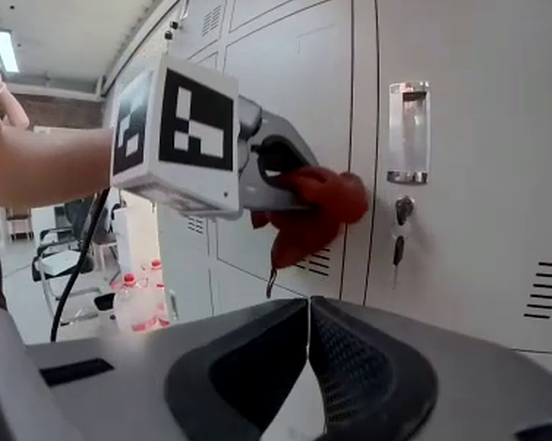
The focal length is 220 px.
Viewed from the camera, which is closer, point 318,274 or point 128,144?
point 128,144

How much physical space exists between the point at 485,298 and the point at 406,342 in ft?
0.616

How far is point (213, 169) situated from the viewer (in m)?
0.127

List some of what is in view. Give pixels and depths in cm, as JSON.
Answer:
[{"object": "locker door", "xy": [498, 104], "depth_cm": 12.2}]

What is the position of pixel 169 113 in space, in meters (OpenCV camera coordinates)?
(-0.056, -0.052, 0.101)

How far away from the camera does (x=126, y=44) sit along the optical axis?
2.111m

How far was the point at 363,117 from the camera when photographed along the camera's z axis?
0.212 meters

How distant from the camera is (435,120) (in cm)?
16.5

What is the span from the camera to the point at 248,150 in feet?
0.575

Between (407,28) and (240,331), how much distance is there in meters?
0.297

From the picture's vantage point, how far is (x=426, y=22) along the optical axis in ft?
0.464

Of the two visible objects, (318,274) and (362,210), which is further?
(318,274)

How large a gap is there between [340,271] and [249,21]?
0.437 m

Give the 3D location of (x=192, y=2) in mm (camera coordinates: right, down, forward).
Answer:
(-261, -587, 433)

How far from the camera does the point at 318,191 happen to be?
0.627 feet

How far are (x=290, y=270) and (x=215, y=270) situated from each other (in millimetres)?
195

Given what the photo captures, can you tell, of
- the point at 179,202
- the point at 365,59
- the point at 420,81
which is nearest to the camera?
the point at 179,202

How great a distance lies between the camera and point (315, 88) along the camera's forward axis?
24.5 cm
